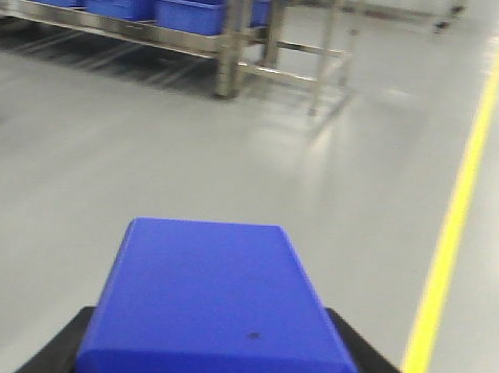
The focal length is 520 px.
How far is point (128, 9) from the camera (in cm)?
285.0
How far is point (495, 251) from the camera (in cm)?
187.6
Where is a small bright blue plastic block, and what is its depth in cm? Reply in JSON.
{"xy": [213, 364], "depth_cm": 8.5}
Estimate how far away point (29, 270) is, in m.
1.647
